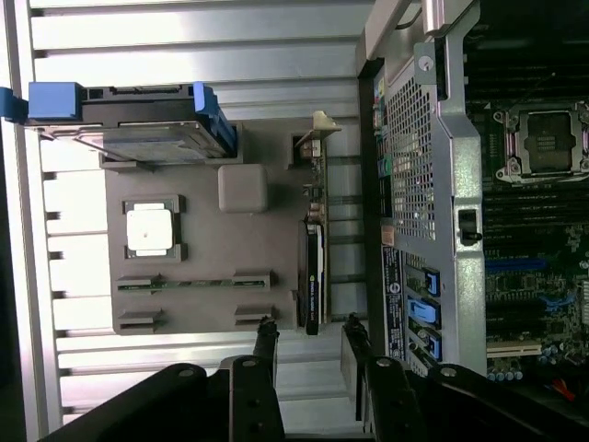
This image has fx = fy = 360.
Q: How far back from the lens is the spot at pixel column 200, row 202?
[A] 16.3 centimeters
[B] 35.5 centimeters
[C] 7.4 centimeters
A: B
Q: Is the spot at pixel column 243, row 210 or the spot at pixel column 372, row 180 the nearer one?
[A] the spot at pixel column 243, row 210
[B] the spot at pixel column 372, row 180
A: A
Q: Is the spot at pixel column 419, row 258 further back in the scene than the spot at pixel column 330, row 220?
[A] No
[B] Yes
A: A
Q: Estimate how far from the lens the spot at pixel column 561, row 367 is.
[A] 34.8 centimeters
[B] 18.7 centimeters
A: A
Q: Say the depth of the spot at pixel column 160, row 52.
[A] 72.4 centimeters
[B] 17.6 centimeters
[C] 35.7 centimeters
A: C
